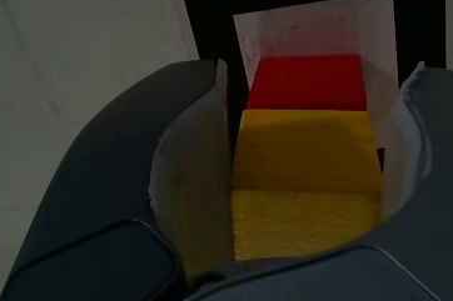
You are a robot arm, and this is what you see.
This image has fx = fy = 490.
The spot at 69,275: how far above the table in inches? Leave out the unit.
5.6

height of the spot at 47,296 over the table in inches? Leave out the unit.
5.7

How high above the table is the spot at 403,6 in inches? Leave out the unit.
0.0

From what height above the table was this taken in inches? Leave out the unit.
7.2

